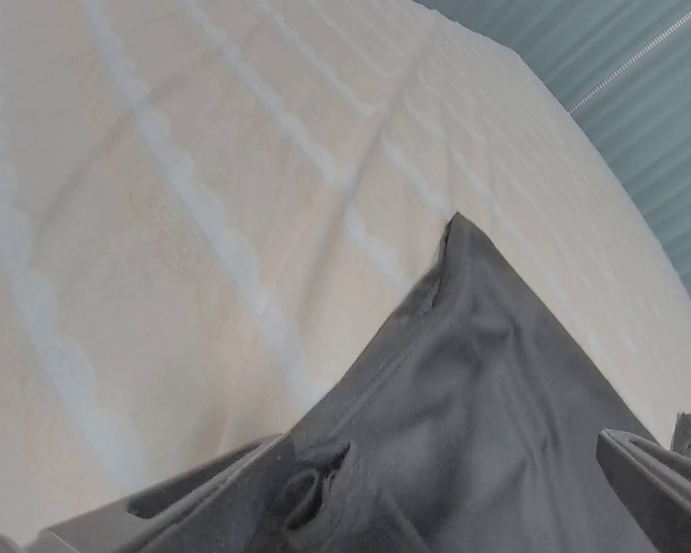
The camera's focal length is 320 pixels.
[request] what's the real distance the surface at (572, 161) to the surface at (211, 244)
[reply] roughly 0.679m
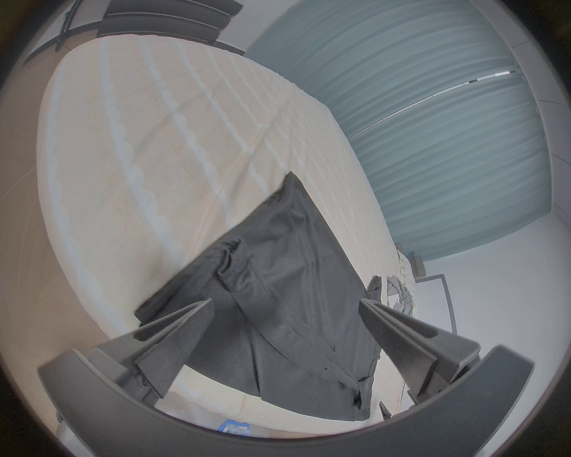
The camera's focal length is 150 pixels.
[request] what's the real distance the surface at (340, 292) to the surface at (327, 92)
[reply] roughly 1.710m
